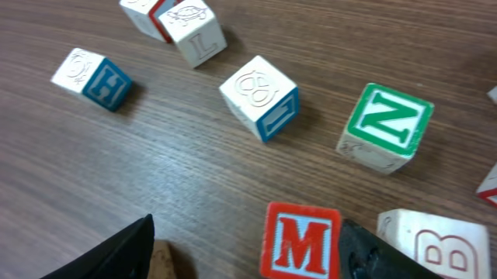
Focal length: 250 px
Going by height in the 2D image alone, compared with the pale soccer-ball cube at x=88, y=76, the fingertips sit lower.
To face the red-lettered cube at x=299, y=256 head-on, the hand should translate 2.1 centimeters right and 1.3 centimeters down.
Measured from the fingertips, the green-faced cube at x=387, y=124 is 7.7 centimeters away.
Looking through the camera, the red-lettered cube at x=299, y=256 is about 9.9 centimeters away.
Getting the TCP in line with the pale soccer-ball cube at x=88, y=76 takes 10.1 centimeters left and 4.1 centimeters up.
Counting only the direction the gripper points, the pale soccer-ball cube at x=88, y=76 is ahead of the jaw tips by 8.9 centimeters.
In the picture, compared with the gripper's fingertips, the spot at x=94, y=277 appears lower.
